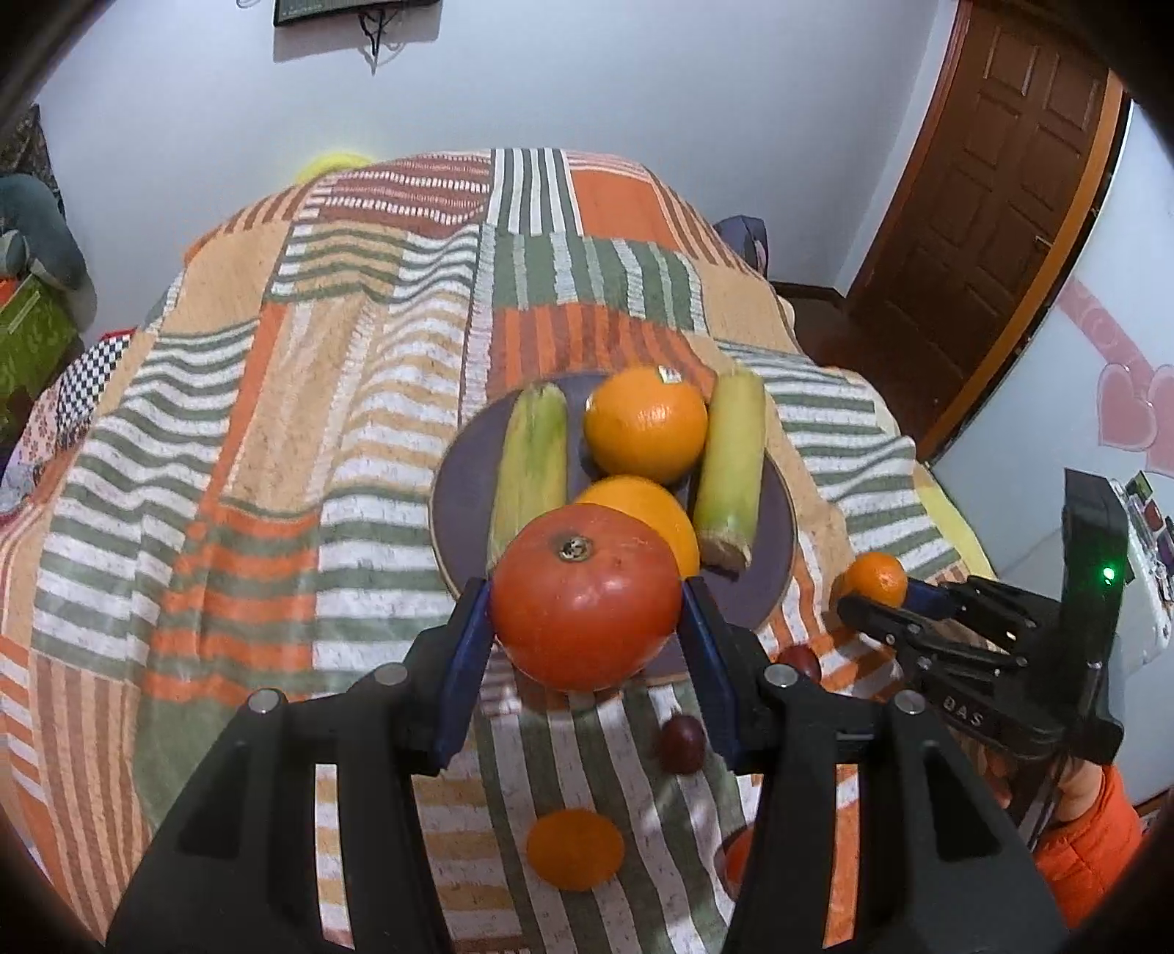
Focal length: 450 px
Input: Which of the small dark fruit @ (x=682, y=737) or the red tomato @ (x=585, y=597) could the wrist camera touch with a shorter straight move?
Output: the red tomato
Input: When painting this scene from back to front, would the red tomato @ (x=585, y=597) be painted after the small dark fruit @ (x=682, y=737)?
Output: yes
